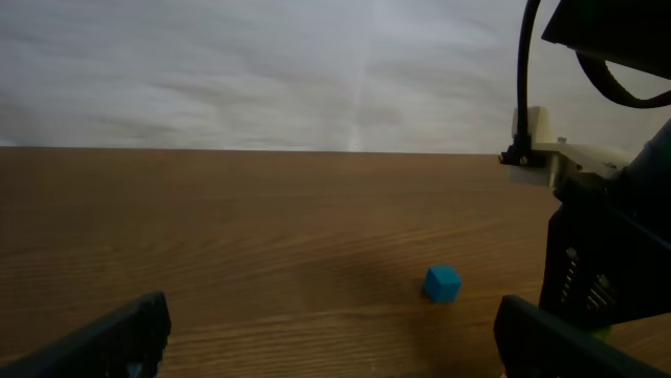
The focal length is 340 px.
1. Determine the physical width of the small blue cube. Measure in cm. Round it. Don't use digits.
four centimetres
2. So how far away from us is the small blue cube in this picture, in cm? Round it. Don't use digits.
thirty-five centimetres
